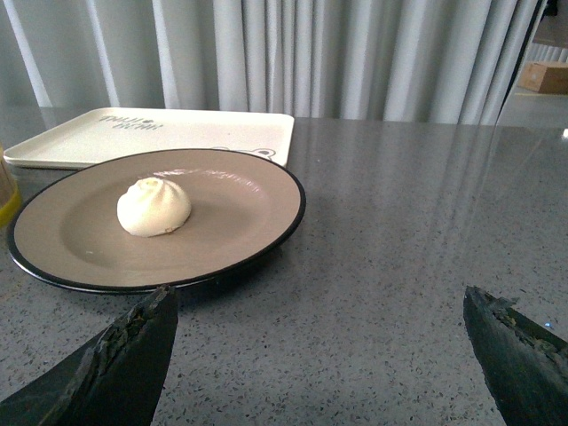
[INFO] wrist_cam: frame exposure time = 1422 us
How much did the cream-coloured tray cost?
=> Can't tell from the photo.
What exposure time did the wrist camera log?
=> The log gives an exposure time of 1422 us.
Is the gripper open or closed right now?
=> It's open.
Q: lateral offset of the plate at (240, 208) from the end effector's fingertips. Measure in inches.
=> left: 1.9
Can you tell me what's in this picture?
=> A pale pleated bun sits on a brownish plate with a black rim on a speckled dark grey table, with a cream tray and a pale curtain behind it and two dark gripper fingers in the foreground.
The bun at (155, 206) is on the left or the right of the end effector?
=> left
